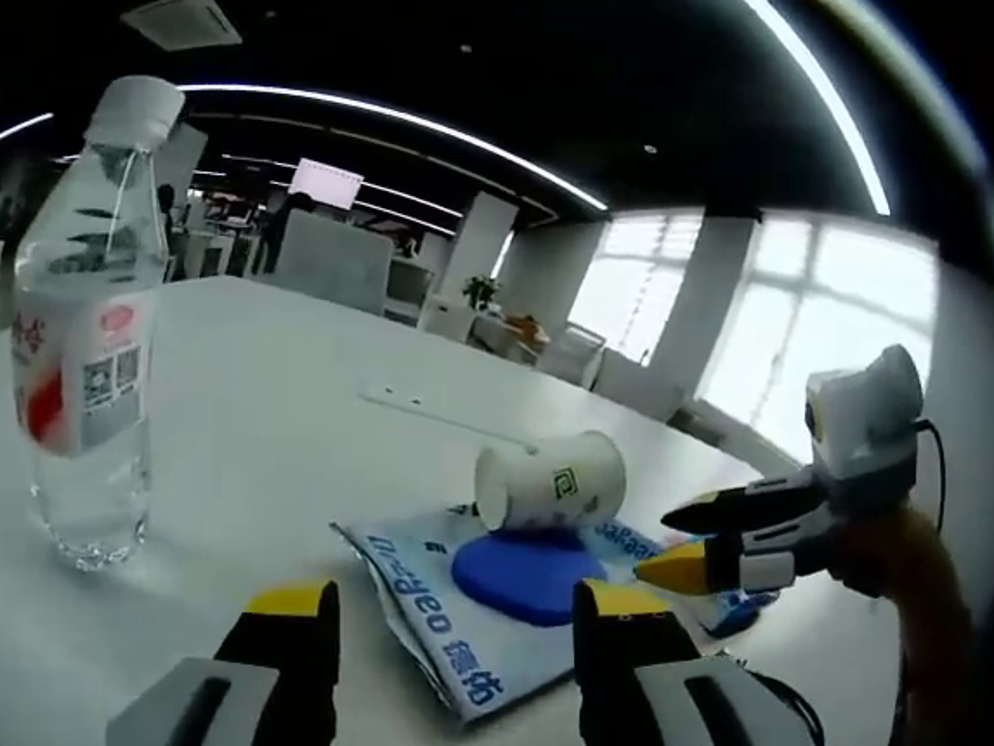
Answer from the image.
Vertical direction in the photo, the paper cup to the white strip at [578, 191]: up.
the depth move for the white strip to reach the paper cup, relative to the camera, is closer
